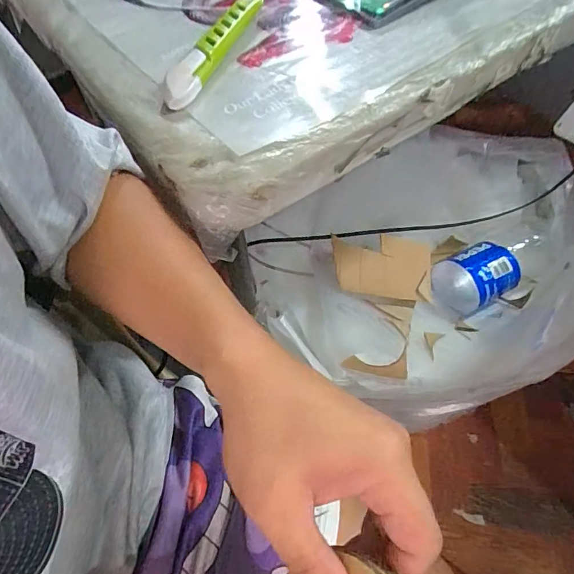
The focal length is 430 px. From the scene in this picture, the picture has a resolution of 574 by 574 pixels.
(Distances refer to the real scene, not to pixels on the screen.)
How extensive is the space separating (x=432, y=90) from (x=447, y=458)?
0.790 meters

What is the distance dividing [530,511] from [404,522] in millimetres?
858

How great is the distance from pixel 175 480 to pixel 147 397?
7.1cm

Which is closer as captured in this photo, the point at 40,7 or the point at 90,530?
the point at 90,530

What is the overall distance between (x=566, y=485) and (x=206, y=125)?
0.981 m

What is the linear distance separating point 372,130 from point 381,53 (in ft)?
0.321

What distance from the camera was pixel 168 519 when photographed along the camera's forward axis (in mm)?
306

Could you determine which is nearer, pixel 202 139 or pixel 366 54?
pixel 202 139

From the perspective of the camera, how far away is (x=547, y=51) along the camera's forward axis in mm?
401

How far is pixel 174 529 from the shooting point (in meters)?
0.305

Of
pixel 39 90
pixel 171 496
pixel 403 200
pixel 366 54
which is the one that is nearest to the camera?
pixel 39 90

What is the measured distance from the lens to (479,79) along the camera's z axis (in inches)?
14.29

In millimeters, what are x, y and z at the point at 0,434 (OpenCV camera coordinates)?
(-142, 73, 204)

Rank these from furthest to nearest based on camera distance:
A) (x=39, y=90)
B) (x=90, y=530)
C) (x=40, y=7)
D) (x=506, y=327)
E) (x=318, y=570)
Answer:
1. (x=506, y=327)
2. (x=40, y=7)
3. (x=90, y=530)
4. (x=39, y=90)
5. (x=318, y=570)

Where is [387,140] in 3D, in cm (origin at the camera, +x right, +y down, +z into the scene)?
(7.9, -11.5, 34.7)

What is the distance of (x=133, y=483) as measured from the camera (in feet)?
1.004

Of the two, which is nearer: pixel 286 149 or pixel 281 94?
pixel 286 149

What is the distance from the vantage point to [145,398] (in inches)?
13.90

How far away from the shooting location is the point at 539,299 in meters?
0.602

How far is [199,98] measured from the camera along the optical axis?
1.138ft

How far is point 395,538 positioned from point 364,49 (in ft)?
1.212

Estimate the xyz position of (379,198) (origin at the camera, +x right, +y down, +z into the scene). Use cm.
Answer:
(13.6, -13.1, 64.5)

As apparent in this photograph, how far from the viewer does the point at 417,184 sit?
0.642m
